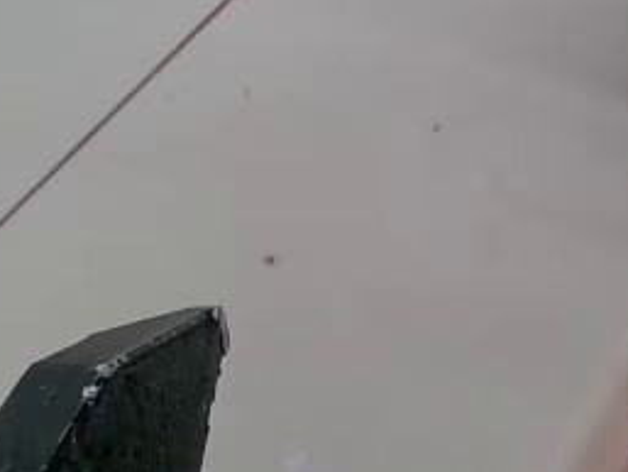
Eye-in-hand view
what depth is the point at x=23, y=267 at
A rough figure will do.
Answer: 23 centimeters
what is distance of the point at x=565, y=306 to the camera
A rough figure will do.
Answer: 22 centimeters
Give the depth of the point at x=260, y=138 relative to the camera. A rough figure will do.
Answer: 25 centimeters
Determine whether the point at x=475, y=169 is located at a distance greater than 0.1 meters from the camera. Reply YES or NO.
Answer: YES
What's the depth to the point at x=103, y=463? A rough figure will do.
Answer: 7 centimeters
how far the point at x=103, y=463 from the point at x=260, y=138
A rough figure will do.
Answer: 18 centimeters
